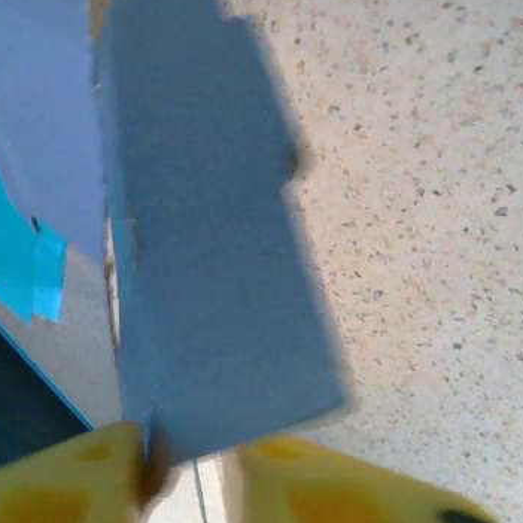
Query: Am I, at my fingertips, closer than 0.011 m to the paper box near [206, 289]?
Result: Nope.
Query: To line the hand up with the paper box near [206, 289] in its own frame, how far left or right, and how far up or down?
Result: 0.003 m right / 0.026 m up.
